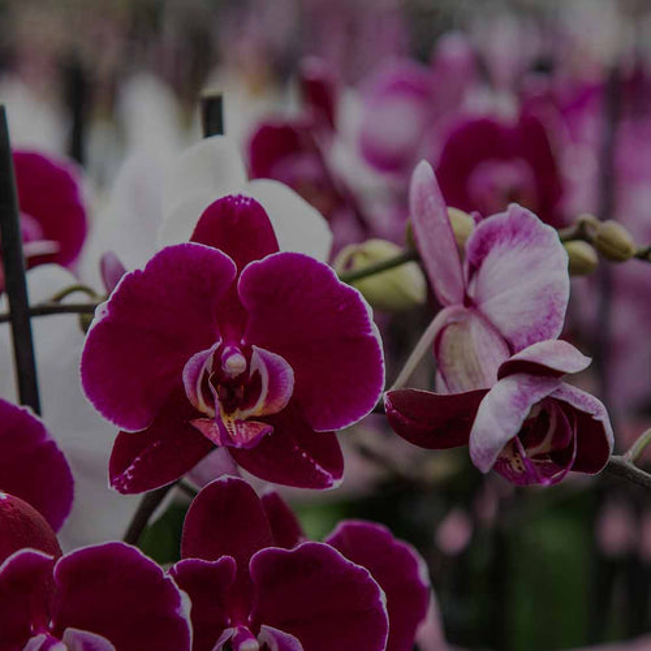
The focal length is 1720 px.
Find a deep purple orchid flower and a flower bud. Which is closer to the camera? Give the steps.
Deep purple orchid flower: at (232, 357), depth ≈ 47.5 cm
Flower bud: at (384, 281), depth ≈ 59.0 cm
Compare the depths: 47.5 < 59.0
Closer: deep purple orchid flower
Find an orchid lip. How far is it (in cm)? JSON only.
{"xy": [237, 392], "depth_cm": 48.1}
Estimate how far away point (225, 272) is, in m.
0.465
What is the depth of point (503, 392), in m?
0.448
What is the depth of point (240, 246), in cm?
48.2
